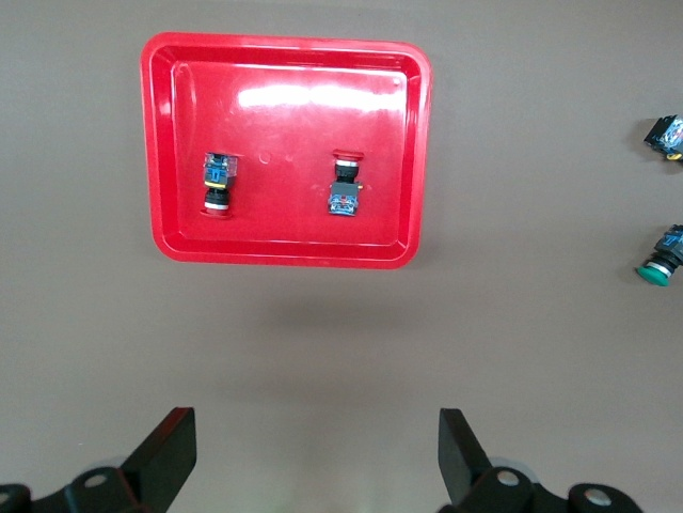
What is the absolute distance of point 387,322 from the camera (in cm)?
57.2

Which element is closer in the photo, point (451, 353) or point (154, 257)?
point (154, 257)

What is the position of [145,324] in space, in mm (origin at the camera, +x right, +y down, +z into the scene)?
(-276, 87, 570)

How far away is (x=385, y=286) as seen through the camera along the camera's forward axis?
559mm

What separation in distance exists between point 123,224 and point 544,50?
56.7 cm

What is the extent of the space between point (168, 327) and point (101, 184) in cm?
20.6

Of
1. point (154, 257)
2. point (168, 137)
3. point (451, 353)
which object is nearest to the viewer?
point (168, 137)

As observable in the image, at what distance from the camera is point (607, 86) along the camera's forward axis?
0.499 metres

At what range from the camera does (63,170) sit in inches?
20.41

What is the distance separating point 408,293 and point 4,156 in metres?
0.542

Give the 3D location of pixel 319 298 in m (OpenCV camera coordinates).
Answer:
(-0.034, 0.051, 0.563)

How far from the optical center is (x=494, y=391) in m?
0.600

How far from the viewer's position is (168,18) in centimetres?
47.7

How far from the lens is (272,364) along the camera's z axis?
58.6 centimetres

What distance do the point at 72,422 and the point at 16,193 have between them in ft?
1.101

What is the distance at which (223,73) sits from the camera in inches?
19.33

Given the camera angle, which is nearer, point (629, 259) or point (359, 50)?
point (359, 50)

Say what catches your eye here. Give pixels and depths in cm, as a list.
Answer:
- red tray (288, 129): 50.9 cm
